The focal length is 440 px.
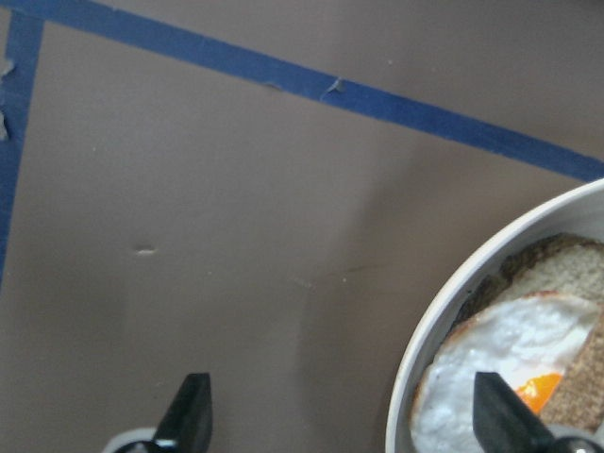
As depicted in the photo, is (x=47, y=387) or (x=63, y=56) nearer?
(x=63, y=56)

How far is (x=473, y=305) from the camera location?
6.42 inches

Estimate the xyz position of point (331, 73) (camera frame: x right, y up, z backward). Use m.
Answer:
(0.009, 0.053, -0.151)

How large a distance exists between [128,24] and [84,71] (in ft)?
0.07

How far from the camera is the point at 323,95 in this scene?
15.2 centimetres

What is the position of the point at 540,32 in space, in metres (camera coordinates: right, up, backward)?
(0.084, 0.069, -0.156)

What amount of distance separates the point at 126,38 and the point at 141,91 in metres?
0.02

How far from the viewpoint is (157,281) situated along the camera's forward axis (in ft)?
0.53

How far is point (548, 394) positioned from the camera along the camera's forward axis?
0.15 m

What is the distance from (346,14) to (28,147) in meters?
0.12

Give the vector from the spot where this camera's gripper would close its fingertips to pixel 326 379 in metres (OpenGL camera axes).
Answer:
(-0.004, -0.005, -0.018)

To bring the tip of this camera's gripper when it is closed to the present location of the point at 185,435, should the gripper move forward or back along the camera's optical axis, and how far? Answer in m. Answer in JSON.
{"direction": "back", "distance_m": 0.045}

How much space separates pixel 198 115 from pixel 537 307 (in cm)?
13.6

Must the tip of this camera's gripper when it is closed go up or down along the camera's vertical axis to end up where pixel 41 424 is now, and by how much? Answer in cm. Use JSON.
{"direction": "down", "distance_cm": 1.9}

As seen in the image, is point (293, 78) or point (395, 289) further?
point (395, 289)

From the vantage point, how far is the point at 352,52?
0.493ft

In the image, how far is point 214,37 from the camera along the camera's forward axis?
0.14 metres

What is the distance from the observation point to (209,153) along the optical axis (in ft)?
0.50

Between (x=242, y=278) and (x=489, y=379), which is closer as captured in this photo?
(x=489, y=379)

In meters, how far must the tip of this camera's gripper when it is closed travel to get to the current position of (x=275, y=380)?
0.03

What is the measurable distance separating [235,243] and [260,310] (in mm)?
29

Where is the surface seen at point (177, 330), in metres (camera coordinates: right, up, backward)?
(-0.049, -0.040, -0.167)

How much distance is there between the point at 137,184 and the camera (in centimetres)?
15.2

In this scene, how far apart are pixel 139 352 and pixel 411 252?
0.11 meters

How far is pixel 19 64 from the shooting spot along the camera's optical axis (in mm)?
139
